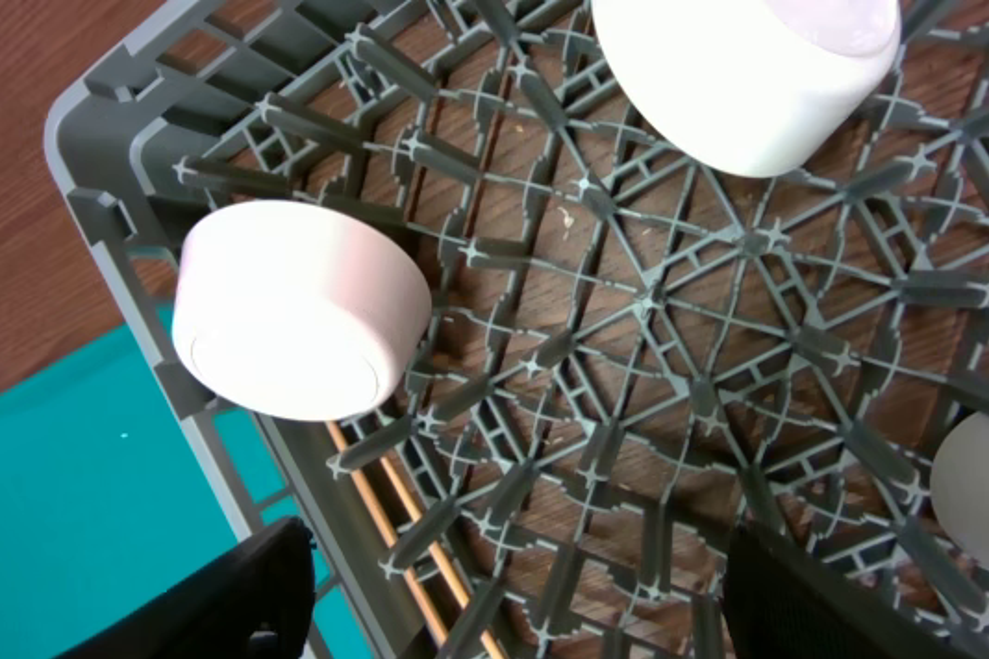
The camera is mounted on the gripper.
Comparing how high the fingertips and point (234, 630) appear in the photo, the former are higher.
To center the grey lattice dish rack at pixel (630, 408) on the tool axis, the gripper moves 2.3 inches to the right and 4.0 inches down.
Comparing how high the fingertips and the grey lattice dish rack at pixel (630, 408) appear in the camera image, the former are lower.
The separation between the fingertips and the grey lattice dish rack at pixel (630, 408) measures 9.3 inches.
